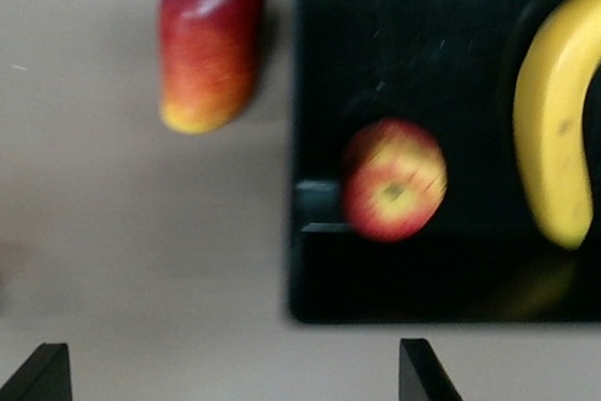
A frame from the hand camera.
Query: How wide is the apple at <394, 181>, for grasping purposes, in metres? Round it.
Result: 0.06 m.
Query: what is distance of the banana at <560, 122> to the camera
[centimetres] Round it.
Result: 36 cm.
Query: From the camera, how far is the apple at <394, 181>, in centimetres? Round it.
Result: 34 cm.
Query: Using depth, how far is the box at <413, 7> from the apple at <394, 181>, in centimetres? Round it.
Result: 12 cm.
